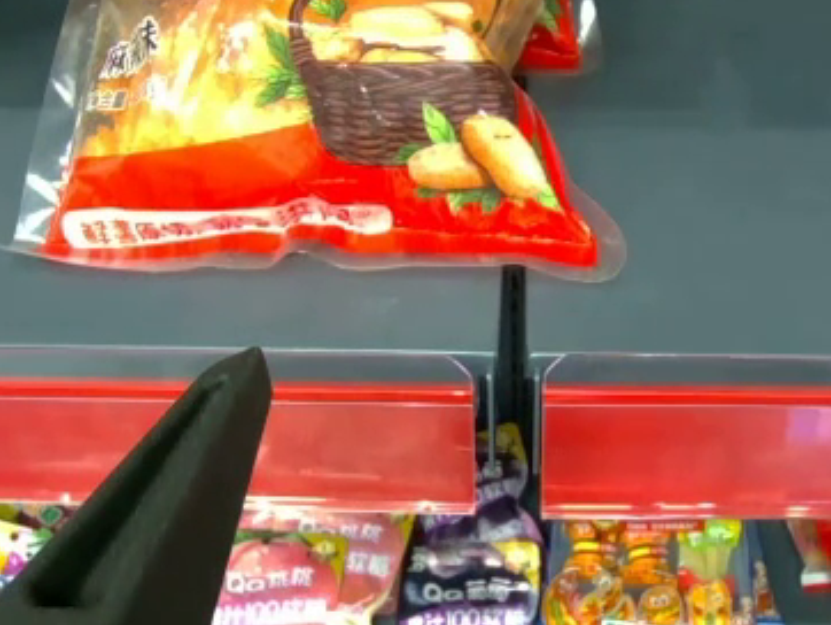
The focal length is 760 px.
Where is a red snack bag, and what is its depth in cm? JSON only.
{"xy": [304, 116], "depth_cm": 19.8}
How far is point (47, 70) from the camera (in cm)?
29.2
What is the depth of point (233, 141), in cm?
20.2
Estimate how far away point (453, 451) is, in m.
0.196
